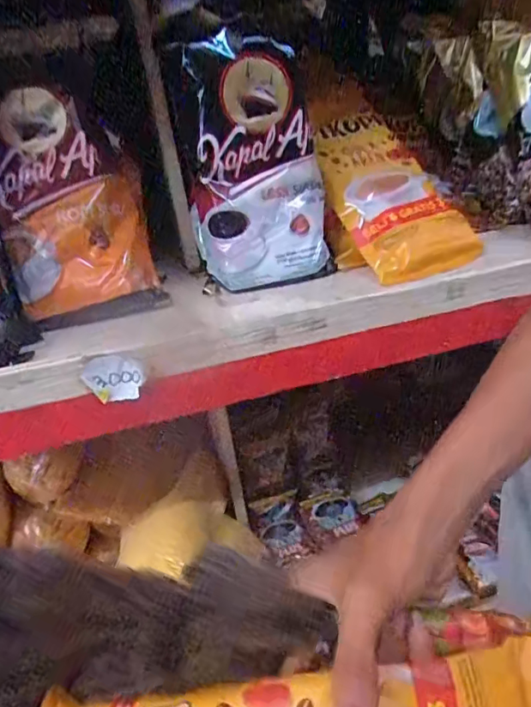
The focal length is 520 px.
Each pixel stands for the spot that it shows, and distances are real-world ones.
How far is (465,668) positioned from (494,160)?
1.594 feet

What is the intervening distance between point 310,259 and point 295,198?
0.174 feet

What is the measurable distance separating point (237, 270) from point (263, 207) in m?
0.057

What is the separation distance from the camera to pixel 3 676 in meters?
0.241

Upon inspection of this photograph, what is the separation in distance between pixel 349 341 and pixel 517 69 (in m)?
0.324

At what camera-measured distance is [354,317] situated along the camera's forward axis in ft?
1.331

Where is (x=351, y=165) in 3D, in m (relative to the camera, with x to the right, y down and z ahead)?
(0.081, -0.178, 0.497)

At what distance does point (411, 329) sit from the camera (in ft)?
1.411

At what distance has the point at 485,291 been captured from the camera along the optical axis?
431 mm

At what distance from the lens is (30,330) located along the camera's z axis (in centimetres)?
39.4

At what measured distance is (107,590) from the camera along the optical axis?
26.0cm

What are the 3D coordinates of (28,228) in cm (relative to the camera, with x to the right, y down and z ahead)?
(-18.3, -9.7, 40.6)

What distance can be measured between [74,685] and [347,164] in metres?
0.451

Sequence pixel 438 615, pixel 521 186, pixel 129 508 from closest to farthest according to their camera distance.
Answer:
pixel 438 615, pixel 521 186, pixel 129 508

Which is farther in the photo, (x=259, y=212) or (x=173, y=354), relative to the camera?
(x=259, y=212)

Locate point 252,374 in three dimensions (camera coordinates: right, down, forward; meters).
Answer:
(-0.010, 0.016, 0.401)

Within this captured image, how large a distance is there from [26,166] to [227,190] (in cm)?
15.6

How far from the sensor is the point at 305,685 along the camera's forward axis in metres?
0.246

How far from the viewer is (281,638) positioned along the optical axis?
0.263m

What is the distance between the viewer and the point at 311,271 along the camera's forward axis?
0.464 metres

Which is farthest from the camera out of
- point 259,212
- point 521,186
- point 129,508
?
point 129,508

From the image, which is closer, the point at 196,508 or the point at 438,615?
the point at 438,615

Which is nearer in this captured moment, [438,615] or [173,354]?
[438,615]
